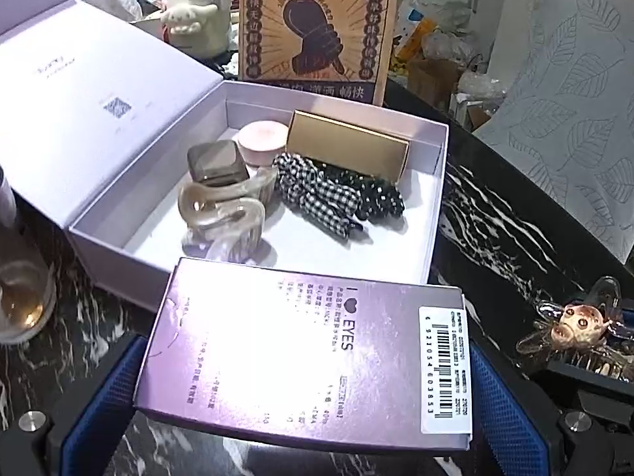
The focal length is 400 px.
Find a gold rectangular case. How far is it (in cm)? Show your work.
Pixel: (347, 145)
Edge pixels: (289, 132), (406, 163)
Size in pixels = √((406 - 289)² + (163 - 132)²) = 121 px
True size ≈ 10.0 cm
Distance from the camera = focal length · true size / size in pixels = 400 · 10.0 / 121 = 33.1 cm
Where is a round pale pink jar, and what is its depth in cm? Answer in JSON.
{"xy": [262, 143], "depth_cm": 35.2}
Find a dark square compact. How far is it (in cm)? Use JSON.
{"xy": [216, 165], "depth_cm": 30.8}
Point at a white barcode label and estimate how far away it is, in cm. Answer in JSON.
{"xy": [446, 371], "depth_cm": 9.7}
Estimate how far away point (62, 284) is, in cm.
26.8
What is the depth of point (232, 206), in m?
0.28
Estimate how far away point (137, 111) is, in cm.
30.3
